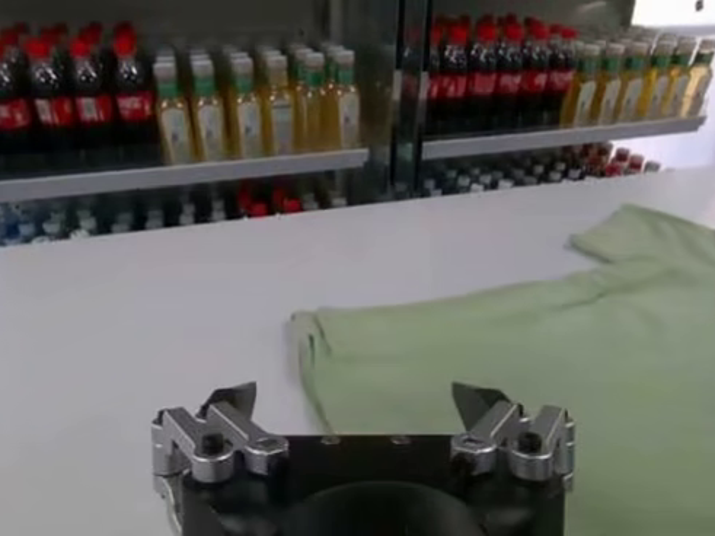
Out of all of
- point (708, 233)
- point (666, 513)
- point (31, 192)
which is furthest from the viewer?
point (31, 192)

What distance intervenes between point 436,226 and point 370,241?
8.8 centimetres

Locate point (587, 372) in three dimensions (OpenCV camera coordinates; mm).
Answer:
(167, 76, 358)

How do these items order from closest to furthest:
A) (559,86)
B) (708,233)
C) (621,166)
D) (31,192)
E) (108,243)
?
1. (108,243)
2. (708,233)
3. (31,192)
4. (559,86)
5. (621,166)

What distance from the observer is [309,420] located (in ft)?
1.007

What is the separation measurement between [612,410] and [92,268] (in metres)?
0.460

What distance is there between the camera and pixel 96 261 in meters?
0.470

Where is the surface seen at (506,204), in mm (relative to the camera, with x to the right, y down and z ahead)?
(189, -81, 630)

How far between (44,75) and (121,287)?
62.7cm

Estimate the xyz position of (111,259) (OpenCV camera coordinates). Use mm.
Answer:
(-251, -8, 474)

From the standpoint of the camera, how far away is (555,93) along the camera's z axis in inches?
46.99

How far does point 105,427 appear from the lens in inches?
11.50

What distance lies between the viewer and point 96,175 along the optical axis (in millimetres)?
891

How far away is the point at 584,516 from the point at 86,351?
0.347m

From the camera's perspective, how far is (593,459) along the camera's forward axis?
28.7cm

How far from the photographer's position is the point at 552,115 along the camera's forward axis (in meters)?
1.233

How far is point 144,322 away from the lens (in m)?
0.388

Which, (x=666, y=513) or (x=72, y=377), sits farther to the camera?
(x=72, y=377)

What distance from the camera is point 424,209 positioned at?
608mm

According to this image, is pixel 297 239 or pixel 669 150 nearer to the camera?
pixel 297 239

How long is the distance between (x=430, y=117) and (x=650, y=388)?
88.1 centimetres

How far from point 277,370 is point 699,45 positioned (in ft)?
4.882

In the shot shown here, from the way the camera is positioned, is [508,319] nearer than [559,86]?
Yes
